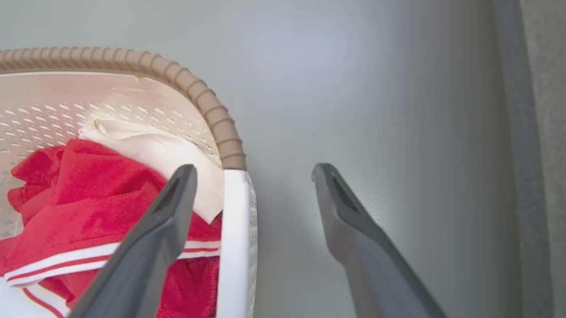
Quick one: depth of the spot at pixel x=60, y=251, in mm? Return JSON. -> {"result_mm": 166}
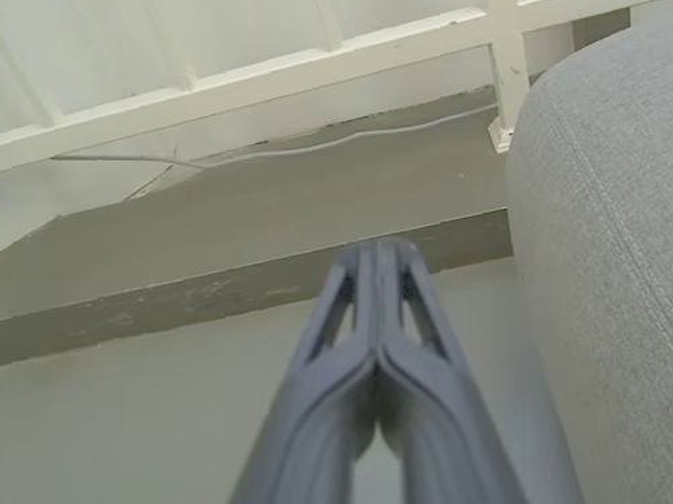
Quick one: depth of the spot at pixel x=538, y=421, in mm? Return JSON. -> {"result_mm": 594}
